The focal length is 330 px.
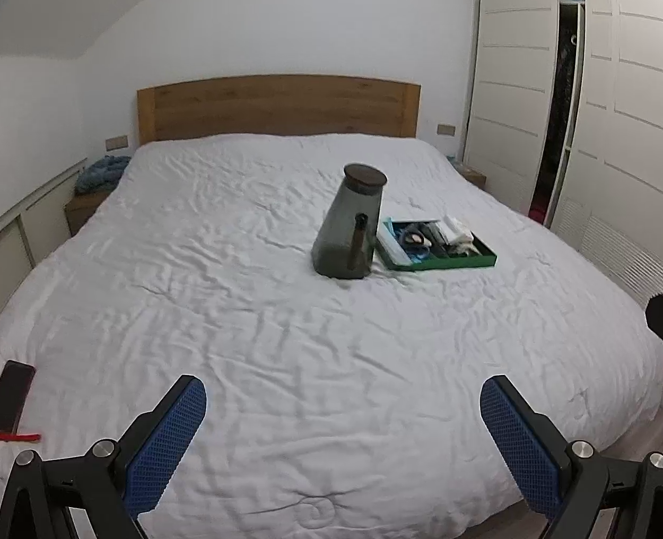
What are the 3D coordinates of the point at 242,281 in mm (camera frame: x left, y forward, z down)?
(175, 631, 22)

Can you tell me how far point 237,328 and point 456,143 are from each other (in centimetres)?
230.9

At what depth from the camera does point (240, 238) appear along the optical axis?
79.4 cm

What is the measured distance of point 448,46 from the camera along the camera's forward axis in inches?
72.33

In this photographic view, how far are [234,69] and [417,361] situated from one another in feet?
6.255

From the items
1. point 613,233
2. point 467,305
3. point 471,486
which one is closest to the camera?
point 471,486

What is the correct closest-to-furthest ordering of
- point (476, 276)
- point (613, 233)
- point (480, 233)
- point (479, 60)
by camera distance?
point (476, 276) → point (480, 233) → point (613, 233) → point (479, 60)

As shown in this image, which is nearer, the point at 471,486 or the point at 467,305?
the point at 471,486

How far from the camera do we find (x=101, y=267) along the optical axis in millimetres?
641

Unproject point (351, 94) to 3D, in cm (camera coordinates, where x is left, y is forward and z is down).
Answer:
(-12.2, 184.3, -109.7)

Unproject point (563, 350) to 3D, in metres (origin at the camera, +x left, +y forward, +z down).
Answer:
(-0.439, 0.495, 0.148)

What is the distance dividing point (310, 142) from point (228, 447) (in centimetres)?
152.4

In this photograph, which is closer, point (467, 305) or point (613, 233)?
point (467, 305)

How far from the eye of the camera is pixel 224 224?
86.2cm

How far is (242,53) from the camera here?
1597mm

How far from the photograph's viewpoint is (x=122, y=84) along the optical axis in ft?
4.768

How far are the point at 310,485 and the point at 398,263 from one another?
48.8 centimetres

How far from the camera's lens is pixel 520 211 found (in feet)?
5.977

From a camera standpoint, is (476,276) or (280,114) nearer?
(476,276)

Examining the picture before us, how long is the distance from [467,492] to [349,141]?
5.323 feet

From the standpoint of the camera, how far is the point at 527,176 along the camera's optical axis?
1.721 metres

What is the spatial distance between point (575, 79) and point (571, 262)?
1.323 metres

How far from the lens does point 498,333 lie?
1.761ft
